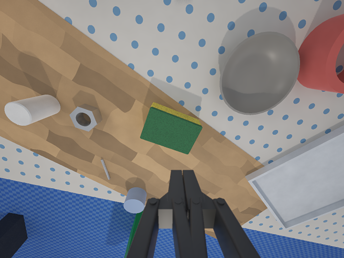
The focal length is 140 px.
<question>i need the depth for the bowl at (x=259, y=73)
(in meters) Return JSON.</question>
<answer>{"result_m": 0.22}</answer>
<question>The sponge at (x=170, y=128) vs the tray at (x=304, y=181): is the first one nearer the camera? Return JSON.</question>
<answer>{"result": true}</answer>
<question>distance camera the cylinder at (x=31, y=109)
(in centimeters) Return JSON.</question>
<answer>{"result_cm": 19}</answer>
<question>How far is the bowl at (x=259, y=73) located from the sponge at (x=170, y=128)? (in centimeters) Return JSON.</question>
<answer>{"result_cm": 16}</answer>
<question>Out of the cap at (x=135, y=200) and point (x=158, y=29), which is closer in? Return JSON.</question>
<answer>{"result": "point (x=158, y=29)"}</answer>
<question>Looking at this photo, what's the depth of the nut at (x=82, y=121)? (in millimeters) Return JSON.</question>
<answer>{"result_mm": 241}</answer>
